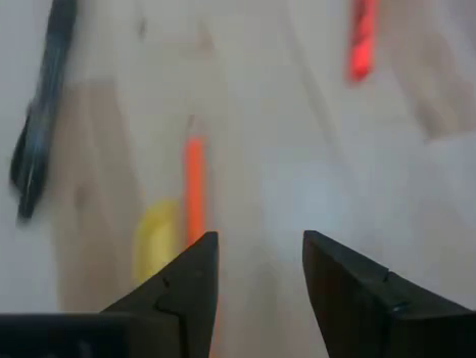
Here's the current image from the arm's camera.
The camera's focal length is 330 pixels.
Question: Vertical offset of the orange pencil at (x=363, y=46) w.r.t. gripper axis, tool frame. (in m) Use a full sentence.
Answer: The up/down offset of the orange pencil at (x=363, y=46) from the tool axis, in the gripper's own frame, is 0.063 m up.

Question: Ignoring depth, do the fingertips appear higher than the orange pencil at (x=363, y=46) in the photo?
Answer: No.

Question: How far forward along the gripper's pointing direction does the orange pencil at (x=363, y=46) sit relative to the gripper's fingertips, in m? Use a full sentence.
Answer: In the pointing direction, the distance still to close between the jaws and the orange pencil at (x=363, y=46) is 0.089 m.

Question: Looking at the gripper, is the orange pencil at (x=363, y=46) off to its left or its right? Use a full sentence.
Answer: The orange pencil at (x=363, y=46) is positioned to the gripper's right.

